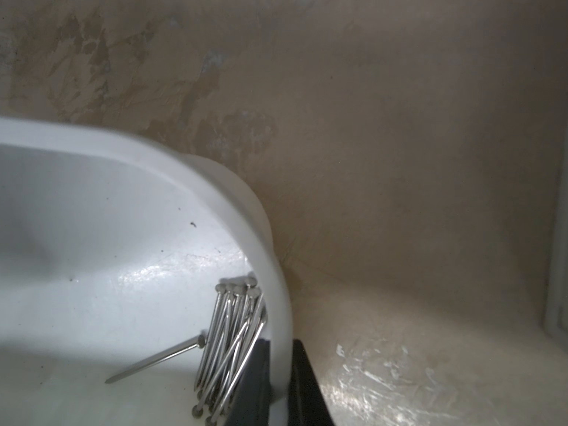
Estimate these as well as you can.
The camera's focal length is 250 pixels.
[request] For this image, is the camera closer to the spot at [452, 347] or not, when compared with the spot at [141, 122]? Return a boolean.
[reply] true
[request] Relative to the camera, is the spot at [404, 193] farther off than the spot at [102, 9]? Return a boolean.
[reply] false
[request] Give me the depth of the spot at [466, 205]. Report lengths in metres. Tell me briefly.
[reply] The depth of the spot at [466, 205] is 0.107 metres.
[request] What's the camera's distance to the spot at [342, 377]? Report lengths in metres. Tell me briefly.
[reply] The distance between the lens and the spot at [342, 377] is 0.130 metres.
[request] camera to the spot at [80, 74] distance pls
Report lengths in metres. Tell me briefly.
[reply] The depth of the spot at [80, 74] is 0.221 metres.
